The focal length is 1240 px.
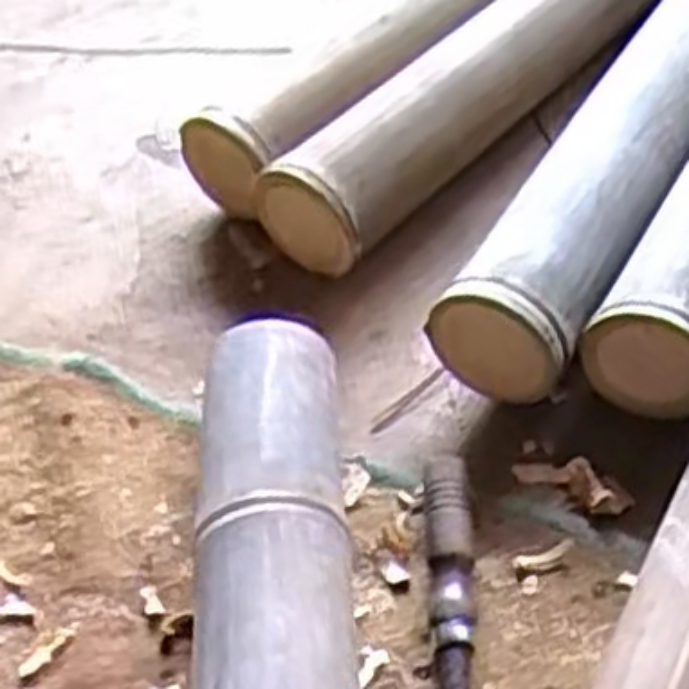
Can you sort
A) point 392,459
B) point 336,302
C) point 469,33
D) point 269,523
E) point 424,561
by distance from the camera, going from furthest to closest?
point 469,33 > point 336,302 > point 392,459 > point 424,561 > point 269,523

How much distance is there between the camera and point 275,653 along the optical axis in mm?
501

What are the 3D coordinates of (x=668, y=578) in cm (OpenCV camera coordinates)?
(14.5, 10.5, 54.4)

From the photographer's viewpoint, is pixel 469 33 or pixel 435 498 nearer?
pixel 435 498

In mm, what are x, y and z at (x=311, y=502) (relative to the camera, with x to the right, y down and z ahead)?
(-15, 73, 571)

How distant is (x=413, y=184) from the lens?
0.78 metres

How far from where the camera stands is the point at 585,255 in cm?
67.9

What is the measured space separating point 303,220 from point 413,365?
0.11m

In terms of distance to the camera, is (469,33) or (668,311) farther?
(469,33)

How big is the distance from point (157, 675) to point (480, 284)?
0.836ft

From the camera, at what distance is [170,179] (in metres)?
0.88

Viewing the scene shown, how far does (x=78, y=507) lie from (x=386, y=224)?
10.30 inches

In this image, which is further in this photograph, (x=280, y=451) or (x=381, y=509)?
(x=381, y=509)

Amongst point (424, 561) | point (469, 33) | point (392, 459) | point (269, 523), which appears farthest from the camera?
point (469, 33)

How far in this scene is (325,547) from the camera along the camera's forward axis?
557 mm

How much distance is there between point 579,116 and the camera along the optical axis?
791mm

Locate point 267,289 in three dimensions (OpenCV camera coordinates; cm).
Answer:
(-4.8, -3.4, 79.1)

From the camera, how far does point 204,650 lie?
51.7 centimetres

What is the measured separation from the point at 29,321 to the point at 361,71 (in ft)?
0.90

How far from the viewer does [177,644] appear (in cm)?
60.3

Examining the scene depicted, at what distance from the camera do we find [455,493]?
0.63 m

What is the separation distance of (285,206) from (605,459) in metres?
0.25

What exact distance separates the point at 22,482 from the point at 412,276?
27.4 centimetres
